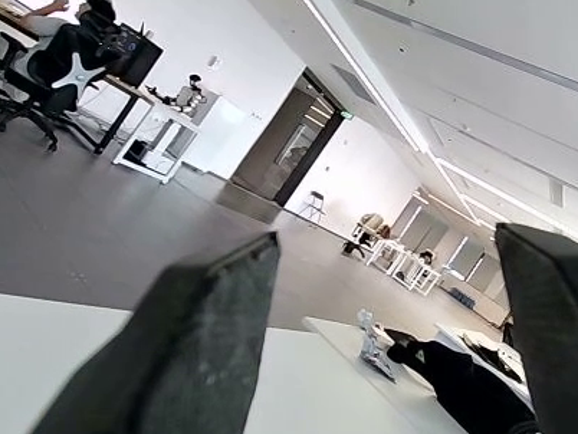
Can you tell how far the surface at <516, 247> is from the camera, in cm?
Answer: It's about 7.7 cm away.
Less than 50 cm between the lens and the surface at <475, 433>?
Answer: no
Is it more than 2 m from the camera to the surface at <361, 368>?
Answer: no
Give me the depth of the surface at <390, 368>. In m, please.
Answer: It's 1.015 m away.
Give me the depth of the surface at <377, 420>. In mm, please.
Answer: Somewhere near 753 mm.
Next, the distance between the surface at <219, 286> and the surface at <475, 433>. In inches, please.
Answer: Somewhere around 42.2 in.
